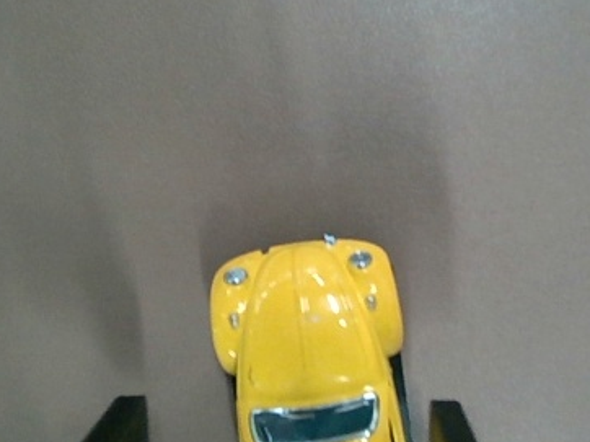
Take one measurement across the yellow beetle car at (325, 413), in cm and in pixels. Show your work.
True size ≈ 4.0 cm
Opposite edges: (238, 425), (405, 404)
Size in the image = √((405 − 238)² + (425 − 404)²) = 168 px
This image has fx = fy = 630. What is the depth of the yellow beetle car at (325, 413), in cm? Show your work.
Distance from the camera = focal length × true size ÷ size in the image = 630 × 4.0 ÷ 168 = 15.0 cm
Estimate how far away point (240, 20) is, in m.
0.164
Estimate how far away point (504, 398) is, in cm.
17.7
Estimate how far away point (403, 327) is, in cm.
17.4
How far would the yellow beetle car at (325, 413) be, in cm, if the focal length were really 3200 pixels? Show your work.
Distance from the camera = focal length × true size ÷ size in the image = 3200 × 4.0 ÷ 168 = 76.2 cm
